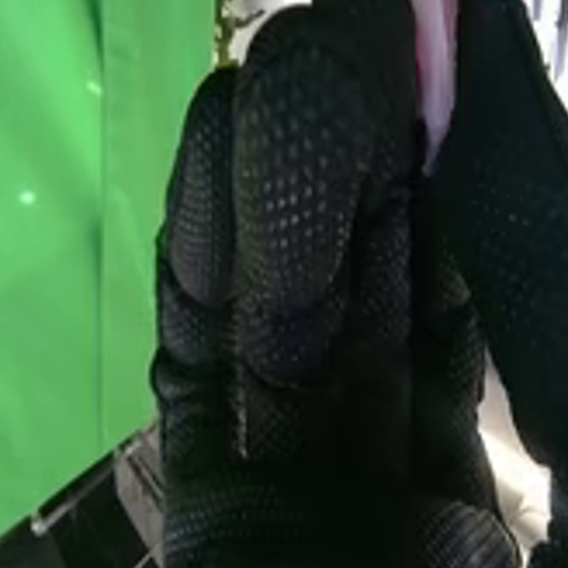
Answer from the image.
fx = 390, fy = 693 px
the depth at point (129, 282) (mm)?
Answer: ~1240 millimetres.
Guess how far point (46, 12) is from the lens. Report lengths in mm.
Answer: ~946 millimetres.
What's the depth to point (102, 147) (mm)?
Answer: ~1108 millimetres.
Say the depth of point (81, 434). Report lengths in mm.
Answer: ~1185 millimetres.
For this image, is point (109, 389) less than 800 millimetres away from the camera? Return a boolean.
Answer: False
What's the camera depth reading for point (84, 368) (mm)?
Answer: ~1160 millimetres.
